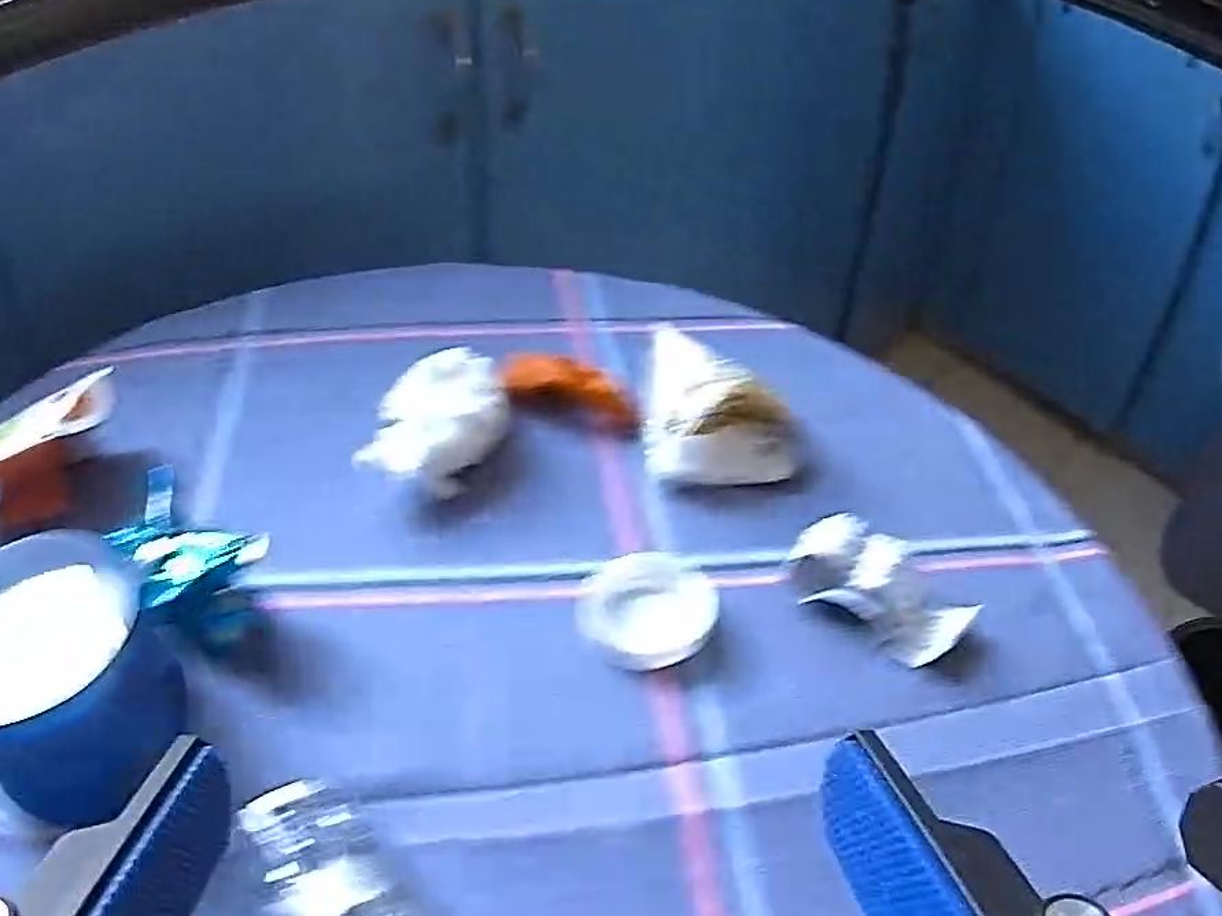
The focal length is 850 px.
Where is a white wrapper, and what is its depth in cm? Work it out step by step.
Pixel: (446, 409)
Endpoints: (387, 392), (495, 446)
Apparent size = √((495 − 387)² + (446 − 392)²) = 121 px
Physical size ≈ 4.8 cm
Distance from the camera = focal length × physical size / apparent size = 850 × 4.8 / 121 = 33.7 cm
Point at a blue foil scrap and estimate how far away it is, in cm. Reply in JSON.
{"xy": [187, 571], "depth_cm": 25.4}
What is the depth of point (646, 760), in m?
0.244
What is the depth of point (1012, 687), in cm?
25.8
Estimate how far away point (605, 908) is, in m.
0.211
